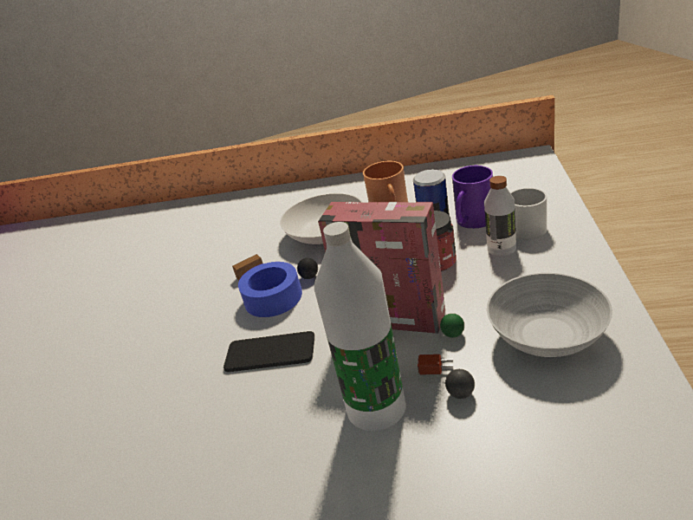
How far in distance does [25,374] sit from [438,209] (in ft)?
2.789

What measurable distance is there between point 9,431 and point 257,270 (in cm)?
49.9

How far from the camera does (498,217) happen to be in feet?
3.575

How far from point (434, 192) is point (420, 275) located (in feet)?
1.005

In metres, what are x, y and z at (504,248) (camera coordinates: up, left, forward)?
(0.022, -0.299, 1.126)

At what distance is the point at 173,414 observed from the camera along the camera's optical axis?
3.100ft

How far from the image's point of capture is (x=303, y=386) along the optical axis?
0.944m

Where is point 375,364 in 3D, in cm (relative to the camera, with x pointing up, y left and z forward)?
(-13.6, -3.8, 77.8)

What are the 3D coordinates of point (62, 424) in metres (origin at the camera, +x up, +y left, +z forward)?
(-0.269, 0.465, 0.974)

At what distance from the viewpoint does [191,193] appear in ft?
5.323

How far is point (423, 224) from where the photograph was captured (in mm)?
873

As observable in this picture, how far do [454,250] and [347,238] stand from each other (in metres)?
0.460

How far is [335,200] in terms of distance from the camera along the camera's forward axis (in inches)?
54.34

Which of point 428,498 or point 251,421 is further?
point 251,421

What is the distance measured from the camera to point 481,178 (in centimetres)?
124.9

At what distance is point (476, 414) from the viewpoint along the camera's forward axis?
83.4 centimetres

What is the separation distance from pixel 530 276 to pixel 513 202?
0.558 feet

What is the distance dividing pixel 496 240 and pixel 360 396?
0.465m

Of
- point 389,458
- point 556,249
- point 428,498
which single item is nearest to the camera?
point 428,498

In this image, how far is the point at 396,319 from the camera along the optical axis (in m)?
1.000

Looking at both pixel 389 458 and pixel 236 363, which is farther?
pixel 236 363

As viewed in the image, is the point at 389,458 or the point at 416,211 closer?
the point at 389,458

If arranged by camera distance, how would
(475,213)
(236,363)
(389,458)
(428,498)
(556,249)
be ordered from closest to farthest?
(428,498)
(389,458)
(236,363)
(556,249)
(475,213)
